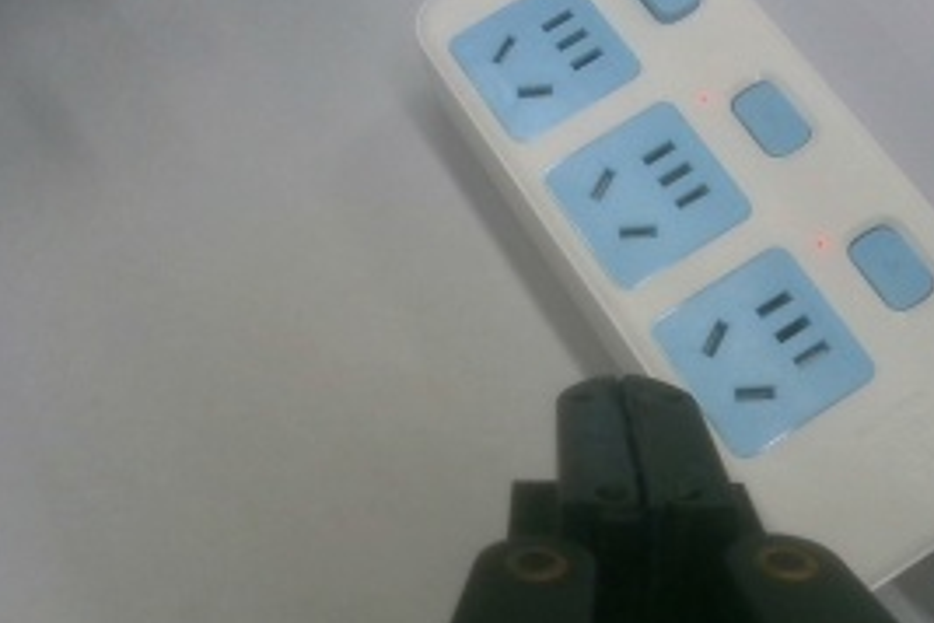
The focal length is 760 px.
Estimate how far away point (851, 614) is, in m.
0.065
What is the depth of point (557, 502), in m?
0.087
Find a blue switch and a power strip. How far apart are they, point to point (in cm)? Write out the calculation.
Blue switch: at (883, 257), depth: about 15.8 cm
Power strip: at (771, 274), depth: about 15.8 cm
Gap across the image: about 2.4 cm
Depth gap = 15.8 - 15.8 = 0.0 cm
Total distance = sqrt(gap across the image^2 + depth gap^2) = sqrt(2.4^2 + 0.0^2) = 2.4 cm
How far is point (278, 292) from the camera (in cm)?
19.9
